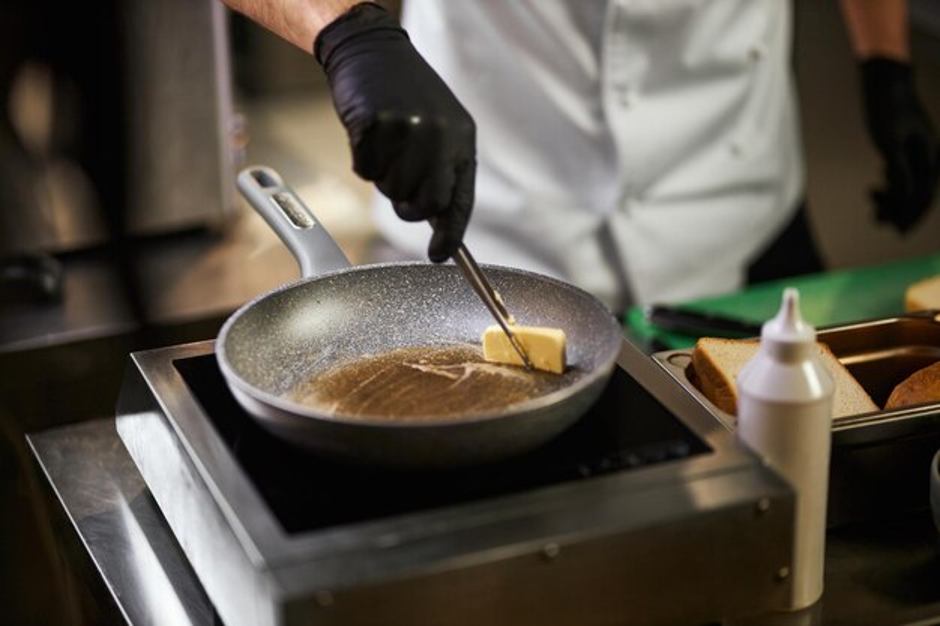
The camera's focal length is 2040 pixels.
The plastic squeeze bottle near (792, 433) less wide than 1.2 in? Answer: no
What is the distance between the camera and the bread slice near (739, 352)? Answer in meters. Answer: approx. 1.496 m
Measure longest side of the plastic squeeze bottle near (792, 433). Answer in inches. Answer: approx. 7.7 in
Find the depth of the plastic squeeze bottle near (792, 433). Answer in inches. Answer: approx. 50.4 in
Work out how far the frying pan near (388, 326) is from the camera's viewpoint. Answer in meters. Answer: approx. 1.452 m
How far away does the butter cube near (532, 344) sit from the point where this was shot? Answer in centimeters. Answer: approx. 136.8 cm
